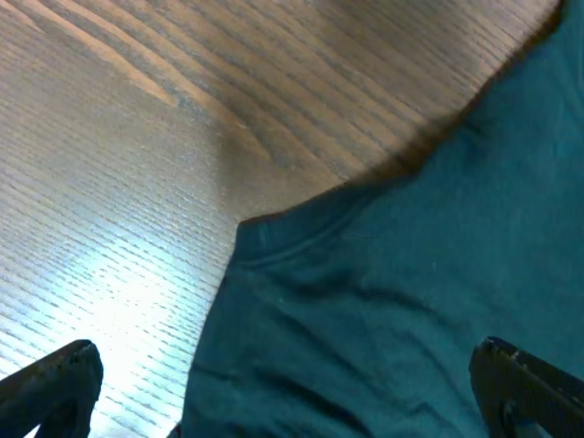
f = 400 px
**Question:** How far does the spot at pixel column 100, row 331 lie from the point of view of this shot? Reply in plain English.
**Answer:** That's 22.1 cm.

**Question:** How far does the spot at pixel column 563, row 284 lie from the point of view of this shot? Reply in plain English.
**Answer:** That's 26.7 cm.

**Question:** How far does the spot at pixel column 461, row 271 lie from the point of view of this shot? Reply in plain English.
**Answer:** That's 25.2 cm.

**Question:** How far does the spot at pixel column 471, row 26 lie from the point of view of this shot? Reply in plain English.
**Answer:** That's 23.7 cm.

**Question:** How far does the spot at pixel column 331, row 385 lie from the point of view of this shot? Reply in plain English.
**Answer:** That's 24.5 cm.

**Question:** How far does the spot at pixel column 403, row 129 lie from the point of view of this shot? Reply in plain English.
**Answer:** That's 23.7 cm.

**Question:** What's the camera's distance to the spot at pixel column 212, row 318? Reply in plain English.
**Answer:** About 23.0 cm.

